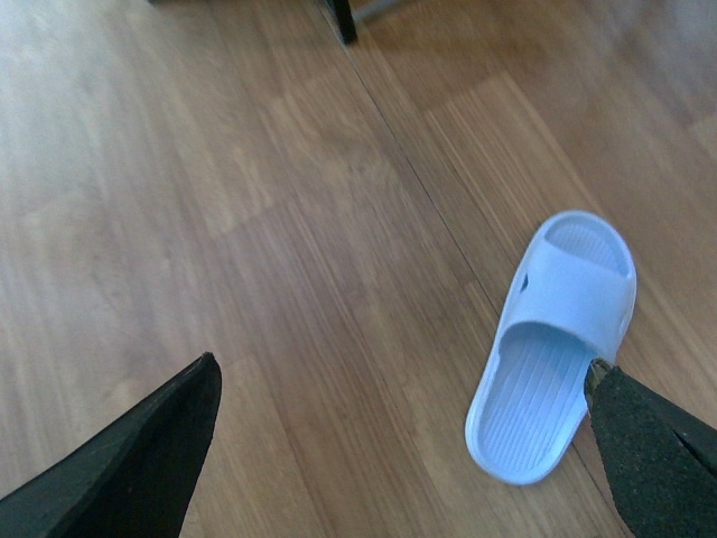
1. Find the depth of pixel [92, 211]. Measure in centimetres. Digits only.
54.3
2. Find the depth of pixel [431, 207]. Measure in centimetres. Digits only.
46.1
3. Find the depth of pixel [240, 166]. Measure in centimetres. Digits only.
51.6
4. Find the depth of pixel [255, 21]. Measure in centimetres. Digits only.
56.3
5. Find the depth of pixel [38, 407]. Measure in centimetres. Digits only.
48.8
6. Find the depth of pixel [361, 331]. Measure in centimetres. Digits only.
44.5
